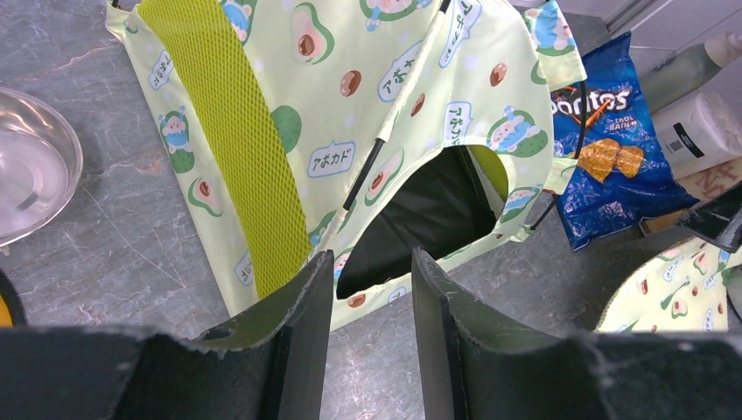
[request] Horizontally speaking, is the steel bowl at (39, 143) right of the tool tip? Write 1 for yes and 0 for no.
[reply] 0
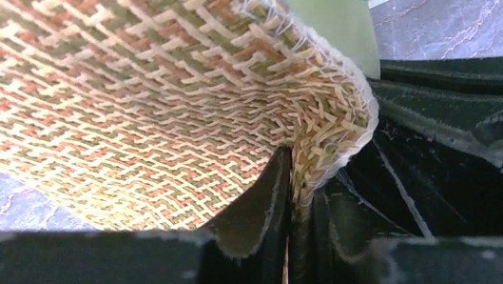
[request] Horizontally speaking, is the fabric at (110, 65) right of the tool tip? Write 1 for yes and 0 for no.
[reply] 0
